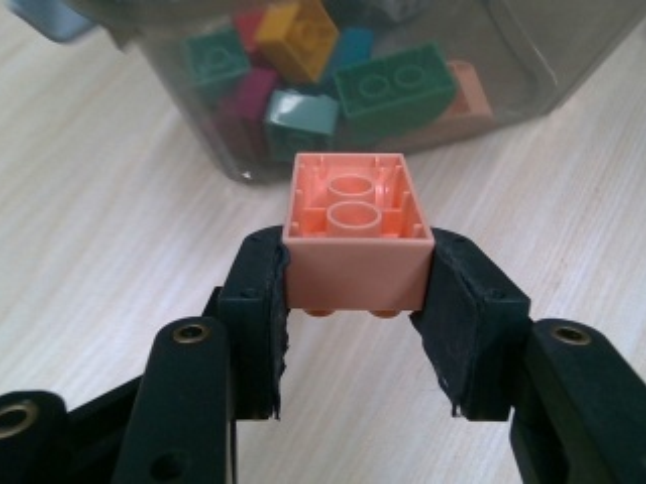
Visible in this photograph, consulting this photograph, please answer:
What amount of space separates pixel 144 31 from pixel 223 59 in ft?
0.091

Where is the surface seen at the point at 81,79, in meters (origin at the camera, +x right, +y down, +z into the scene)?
(-0.146, -0.098, 0.261)

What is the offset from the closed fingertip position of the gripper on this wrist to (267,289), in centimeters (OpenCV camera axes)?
(-1.8, 0.1, -3.6)

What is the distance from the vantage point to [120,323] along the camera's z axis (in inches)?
8.01

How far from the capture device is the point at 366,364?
0.635 ft

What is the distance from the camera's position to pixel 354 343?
197mm

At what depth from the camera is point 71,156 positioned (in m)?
0.240

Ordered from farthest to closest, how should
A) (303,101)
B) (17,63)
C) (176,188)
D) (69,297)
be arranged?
(17,63) → (176,188) → (69,297) → (303,101)

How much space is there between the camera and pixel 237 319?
7.4 centimetres

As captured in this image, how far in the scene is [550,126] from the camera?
0.240m

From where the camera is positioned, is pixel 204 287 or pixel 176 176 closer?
pixel 204 287

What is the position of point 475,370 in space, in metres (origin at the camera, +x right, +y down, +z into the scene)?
(0.027, 0.022, 0.077)

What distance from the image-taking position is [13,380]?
0.639 ft

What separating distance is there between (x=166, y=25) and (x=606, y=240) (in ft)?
0.696

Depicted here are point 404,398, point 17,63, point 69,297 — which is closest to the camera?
point 404,398

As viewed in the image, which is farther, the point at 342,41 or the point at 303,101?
the point at 303,101

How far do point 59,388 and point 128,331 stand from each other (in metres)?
0.037

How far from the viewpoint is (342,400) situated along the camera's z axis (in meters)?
0.188

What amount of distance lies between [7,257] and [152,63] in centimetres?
14.5

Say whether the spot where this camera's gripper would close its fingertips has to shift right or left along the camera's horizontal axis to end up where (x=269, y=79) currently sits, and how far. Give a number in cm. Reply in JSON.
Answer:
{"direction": "left", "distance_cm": 2.6}

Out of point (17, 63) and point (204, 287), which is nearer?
point (204, 287)

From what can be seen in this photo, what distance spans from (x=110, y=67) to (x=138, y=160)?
73 mm

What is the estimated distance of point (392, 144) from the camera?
0.711ft

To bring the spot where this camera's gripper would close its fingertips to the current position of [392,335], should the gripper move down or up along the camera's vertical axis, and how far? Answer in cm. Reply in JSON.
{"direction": "down", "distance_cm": 3.5}

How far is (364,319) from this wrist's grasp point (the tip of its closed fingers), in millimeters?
92

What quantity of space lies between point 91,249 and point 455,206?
18.4 cm

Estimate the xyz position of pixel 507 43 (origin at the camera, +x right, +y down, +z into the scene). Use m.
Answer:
(0.069, -0.075, 0.164)
